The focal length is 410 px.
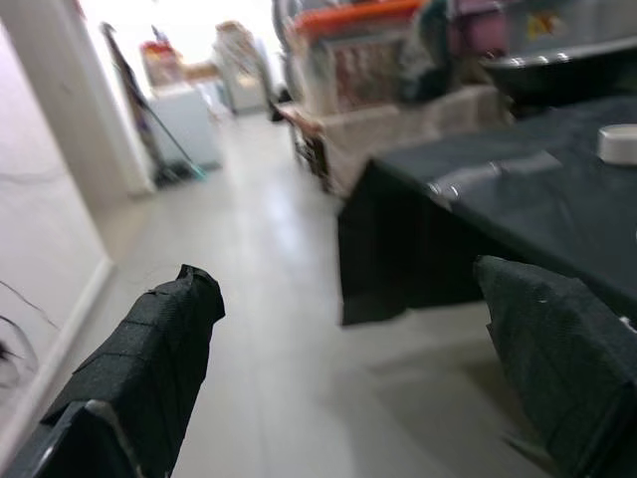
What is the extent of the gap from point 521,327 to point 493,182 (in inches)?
18.98

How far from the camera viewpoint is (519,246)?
41.3 centimetres

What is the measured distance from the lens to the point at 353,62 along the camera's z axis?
1156 millimetres

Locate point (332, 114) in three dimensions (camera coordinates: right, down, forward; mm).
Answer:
(35, -371, 1214)

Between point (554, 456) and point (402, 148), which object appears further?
point (402, 148)

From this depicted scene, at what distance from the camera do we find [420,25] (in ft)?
3.733

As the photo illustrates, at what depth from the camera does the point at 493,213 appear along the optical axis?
456 mm

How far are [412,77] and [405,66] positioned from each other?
0.037 meters

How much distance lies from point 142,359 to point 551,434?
74 mm

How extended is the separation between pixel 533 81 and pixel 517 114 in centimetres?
10.4

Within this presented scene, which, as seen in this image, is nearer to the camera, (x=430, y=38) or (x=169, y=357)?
(x=169, y=357)

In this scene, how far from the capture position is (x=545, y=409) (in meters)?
0.076

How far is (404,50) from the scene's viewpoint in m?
1.159

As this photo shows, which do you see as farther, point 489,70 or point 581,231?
point 489,70

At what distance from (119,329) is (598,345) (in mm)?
84

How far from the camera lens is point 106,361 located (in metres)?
0.068

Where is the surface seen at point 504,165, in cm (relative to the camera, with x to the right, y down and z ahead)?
(25.6, -10.4, 57.5)

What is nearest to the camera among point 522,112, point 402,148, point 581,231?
point 581,231

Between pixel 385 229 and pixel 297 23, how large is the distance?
2.326ft

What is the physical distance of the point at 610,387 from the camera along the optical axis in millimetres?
63

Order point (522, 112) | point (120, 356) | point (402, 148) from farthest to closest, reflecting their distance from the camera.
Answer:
point (522, 112) > point (402, 148) > point (120, 356)

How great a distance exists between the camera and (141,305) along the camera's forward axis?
0.082 m

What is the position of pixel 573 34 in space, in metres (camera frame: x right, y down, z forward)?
(0.562, -0.457, 0.908)
